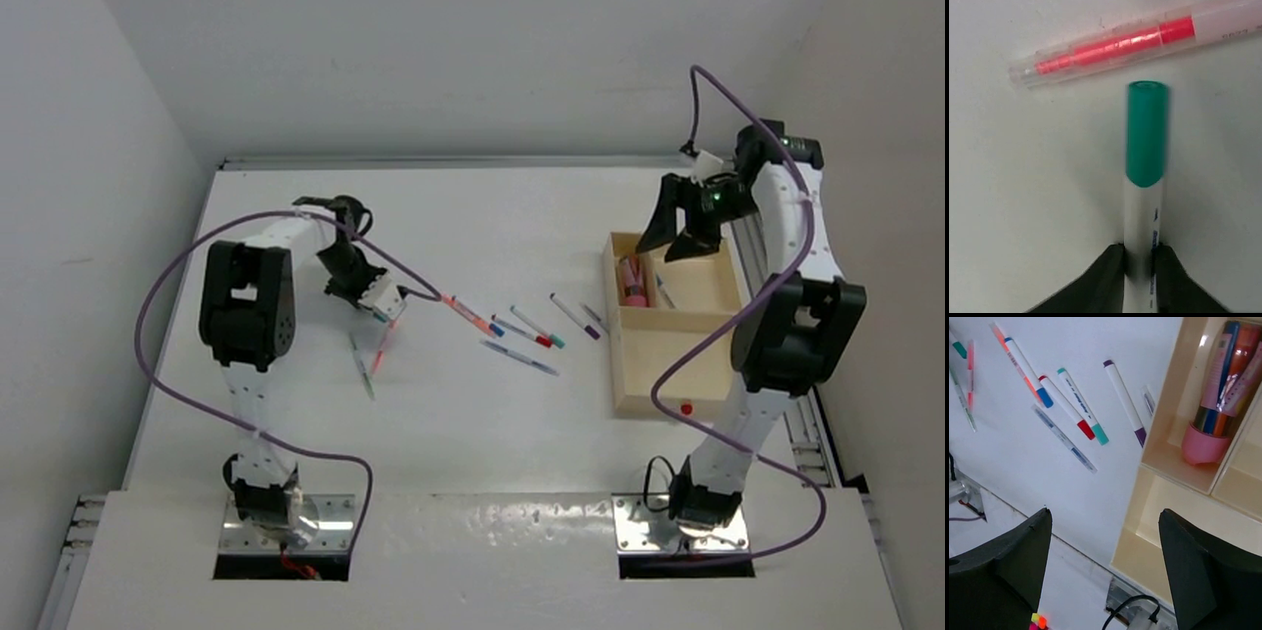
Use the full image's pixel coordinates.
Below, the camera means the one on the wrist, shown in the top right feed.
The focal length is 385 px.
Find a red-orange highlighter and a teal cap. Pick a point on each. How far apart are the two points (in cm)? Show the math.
Red-orange highlighter: at (1133, 45), depth ≈ 10.4 cm
Teal cap: at (1145, 167), depth ≈ 11.9 cm
Difference in the image plane ≈ 3.2 cm
Depth difference = 11.9 − 10.4 = 1.5 cm
Straight-line distance = √(difference in the image plane² + depth difference²) = √(3.2² + 1.5²) = 3.5 cm
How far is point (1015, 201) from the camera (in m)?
0.139
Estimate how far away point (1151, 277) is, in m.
0.149
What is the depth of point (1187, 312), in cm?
8.3
